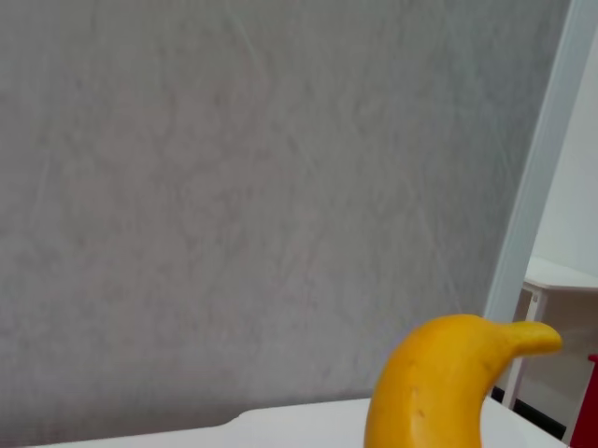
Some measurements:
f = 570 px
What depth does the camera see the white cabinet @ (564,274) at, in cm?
Roughly 148.5 cm.

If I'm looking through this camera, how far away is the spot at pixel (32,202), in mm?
Roughly 455 mm.

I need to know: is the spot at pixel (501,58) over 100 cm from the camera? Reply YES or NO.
NO.

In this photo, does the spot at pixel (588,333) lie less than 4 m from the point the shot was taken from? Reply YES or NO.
YES.

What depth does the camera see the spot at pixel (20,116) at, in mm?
Roughly 431 mm.

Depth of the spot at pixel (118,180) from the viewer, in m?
Roughly 0.484 m.

